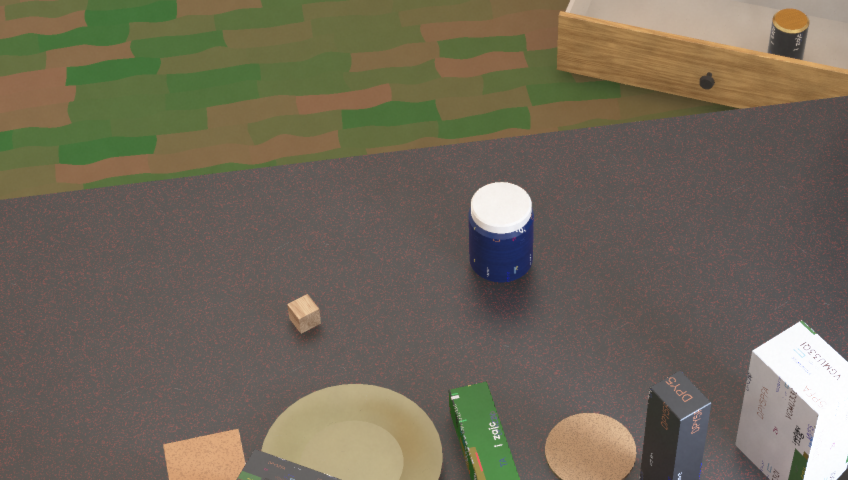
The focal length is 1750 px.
Tell me the distance from the viewpoint to the jar at 501,232. In centimeters, please. Format: JSON

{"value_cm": 197}

Estimate how far from the lens the box at 796,408 is. In centimeters, please. Format: JSON

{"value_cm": 173}

What's the depth to pixel 35,208 in centimeters? Format: JSON

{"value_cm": 214}

